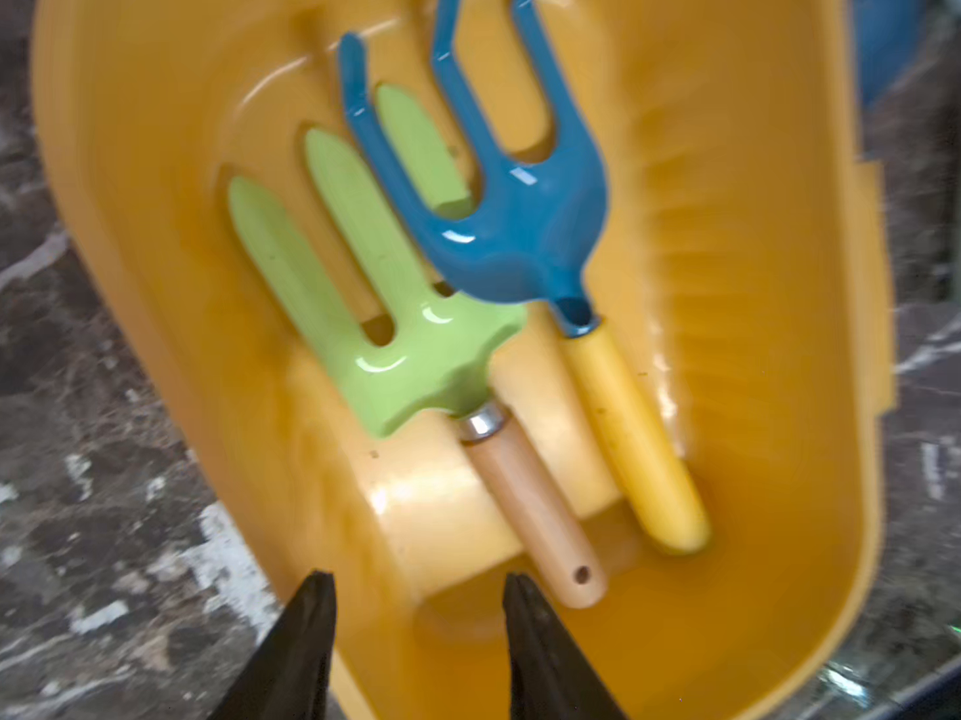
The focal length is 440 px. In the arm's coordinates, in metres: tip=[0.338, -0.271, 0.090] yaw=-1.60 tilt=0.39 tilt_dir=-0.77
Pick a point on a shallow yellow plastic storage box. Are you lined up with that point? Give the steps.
Shallow yellow plastic storage box: pixel (351, 509)
Spot straight below the gripper: (367, 461)
Offset right in the picture: about -0.008 m
Offset up in the picture: about -0.012 m
Picture right, in the arm's axes = (cos(yaw), sin(yaw)) = (cos(-1.60), sin(-1.60)) = (-0.029, -1.000)
Picture up, in the arm's axes = (-sin(yaw), cos(yaw)) = (1.000, -0.029)
Move = offset right * picture right + offset up * picture up = -0.008 * (-0.029, -1.000) + (-0.012) * (1.000, -0.029) = (-0.012, 0.008) m
New position = tip + move = (0.338, -0.271) + (-0.012, 0.008) = (0.326, -0.263) m
Distance to move = sqrt((-0.012)^2 + 0.008^2) = 0.014 m
Lined up (within 0.02 m)? 0.014 < 0.02, so yes
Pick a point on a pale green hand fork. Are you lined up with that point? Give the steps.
Pale green hand fork: pixel (430, 370)
Spot straight below the gripper: (367, 461)
Offset right in the picture: about 0.021 m
Offset up in the picture: about 0.033 m
Picture right, in the arm's axes = (cos(yaw), sin(yaw)) = (cos(-1.60), sin(-1.60)) = (-0.029, -1.000)
Picture up, in the arm's axes = (-sin(yaw), cos(yaw)) = (1.000, -0.029)
Move = offset right * picture right + offset up * picture up = 0.021 * (-0.029, -1.000) + 0.033 * (1.000, -0.029) = (0.032, -0.022) m
New position = tip + move = (0.338, -0.271) + (0.032, -0.022) = (0.370, -0.293) m
Distance to move = sqrt(0.032^2 + (-0.022)^2) = 0.039 m
Lined up (within 0.02 m)? 0.039 >= 0.02, so no
